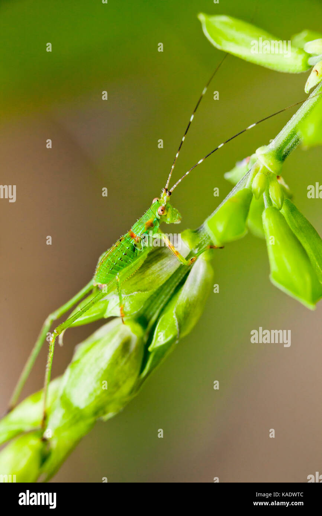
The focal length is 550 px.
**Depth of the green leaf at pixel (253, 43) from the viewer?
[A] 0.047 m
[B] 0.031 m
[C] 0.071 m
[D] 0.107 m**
[A]

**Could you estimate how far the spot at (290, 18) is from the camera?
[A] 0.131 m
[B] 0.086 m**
[B]

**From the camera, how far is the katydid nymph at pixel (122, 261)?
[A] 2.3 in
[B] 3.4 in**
[A]

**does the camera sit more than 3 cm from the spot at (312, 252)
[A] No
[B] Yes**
[B]

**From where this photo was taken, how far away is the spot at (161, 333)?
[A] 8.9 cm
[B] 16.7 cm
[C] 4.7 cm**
[C]

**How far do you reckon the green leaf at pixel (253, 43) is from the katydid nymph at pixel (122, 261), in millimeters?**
25 mm

